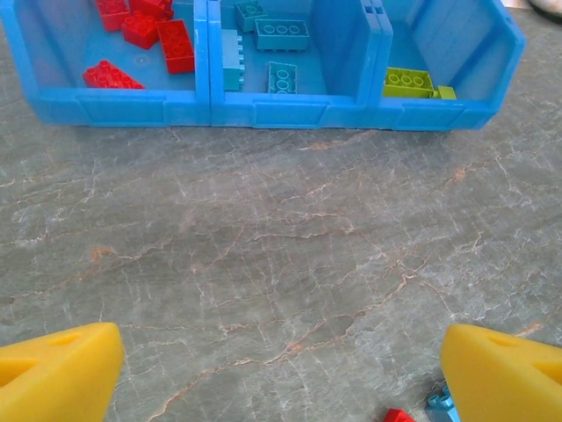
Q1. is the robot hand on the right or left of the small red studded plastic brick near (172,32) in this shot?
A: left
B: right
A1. B

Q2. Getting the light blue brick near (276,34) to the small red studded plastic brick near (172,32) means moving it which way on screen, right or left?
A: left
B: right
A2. A

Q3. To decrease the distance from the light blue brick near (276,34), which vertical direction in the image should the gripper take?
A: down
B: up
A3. B

